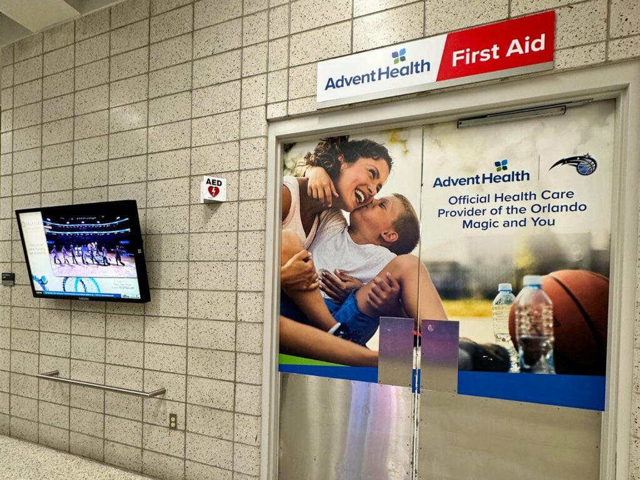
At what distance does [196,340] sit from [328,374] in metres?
0.88

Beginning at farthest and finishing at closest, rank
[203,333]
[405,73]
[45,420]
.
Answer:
1. [45,420]
2. [203,333]
3. [405,73]

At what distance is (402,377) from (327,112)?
4.91ft

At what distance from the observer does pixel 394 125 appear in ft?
7.64

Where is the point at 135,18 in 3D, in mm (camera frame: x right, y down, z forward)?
(-1293, -1551, 3027)

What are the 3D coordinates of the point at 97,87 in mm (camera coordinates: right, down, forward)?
(-1640, -1120, 3182)

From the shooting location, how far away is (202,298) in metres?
2.72

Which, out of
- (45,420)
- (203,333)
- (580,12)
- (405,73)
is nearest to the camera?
(580,12)

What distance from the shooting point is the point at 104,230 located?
2895 mm

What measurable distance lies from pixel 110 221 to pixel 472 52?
2.38 metres

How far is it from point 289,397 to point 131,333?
4.01ft

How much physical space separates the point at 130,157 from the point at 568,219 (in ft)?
8.90

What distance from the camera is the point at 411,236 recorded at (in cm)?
228

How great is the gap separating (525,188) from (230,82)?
5.92 feet

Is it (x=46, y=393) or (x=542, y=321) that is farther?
(x=46, y=393)

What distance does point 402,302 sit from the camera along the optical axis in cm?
228

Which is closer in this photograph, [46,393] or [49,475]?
[49,475]

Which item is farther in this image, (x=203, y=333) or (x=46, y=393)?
(x=46, y=393)

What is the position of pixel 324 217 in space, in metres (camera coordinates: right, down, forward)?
(0.03, -0.13, 2.52)

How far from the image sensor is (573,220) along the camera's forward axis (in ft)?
6.35

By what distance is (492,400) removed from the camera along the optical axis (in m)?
2.05

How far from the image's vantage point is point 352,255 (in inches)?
95.7

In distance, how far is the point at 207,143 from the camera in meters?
2.74
